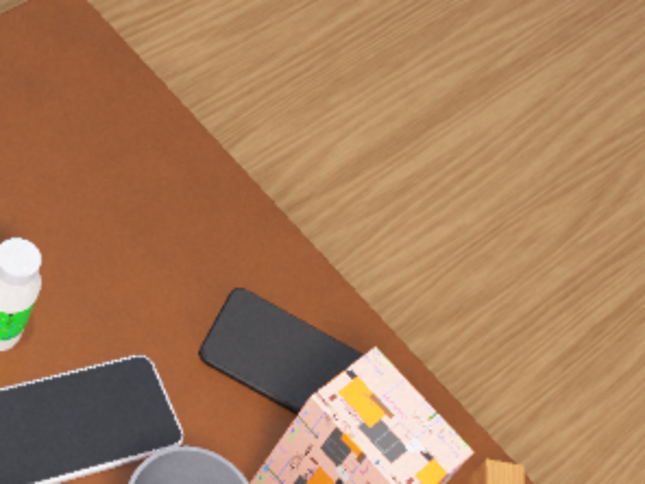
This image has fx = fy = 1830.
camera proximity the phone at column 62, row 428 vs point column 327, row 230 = phone at column 62, row 428
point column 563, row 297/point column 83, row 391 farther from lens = point column 563, row 297
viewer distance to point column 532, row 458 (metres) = 2.33
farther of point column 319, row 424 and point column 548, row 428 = point column 548, row 428
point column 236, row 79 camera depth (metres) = 2.50
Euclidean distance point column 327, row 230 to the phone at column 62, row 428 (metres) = 1.15
